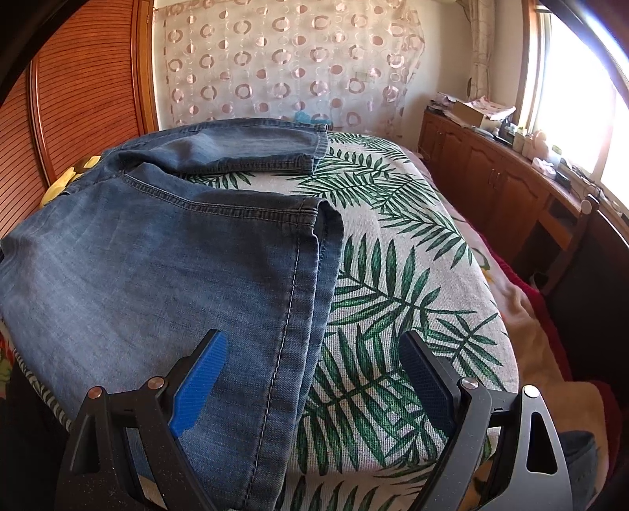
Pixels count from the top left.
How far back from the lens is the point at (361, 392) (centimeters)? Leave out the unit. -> 11
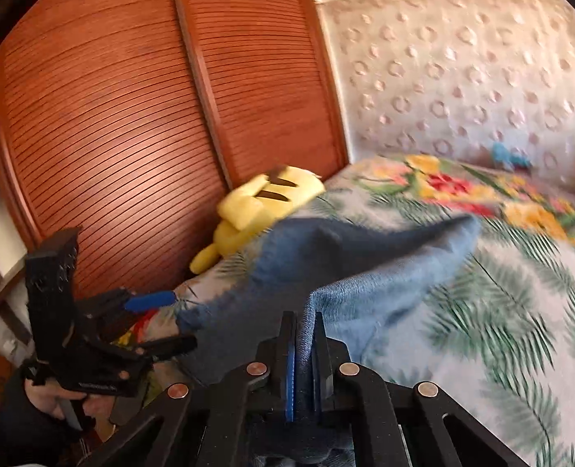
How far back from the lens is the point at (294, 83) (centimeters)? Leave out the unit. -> 102
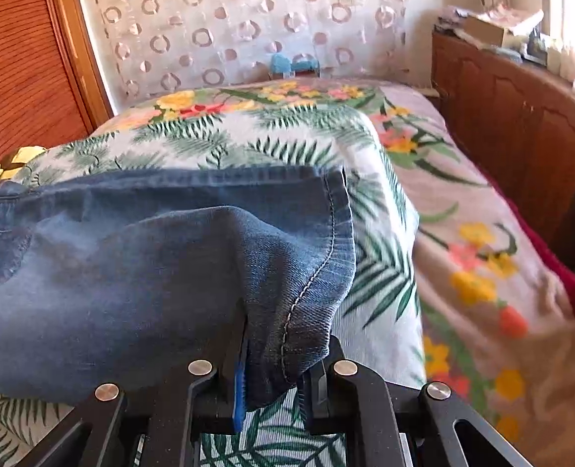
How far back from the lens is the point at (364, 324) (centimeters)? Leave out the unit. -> 18
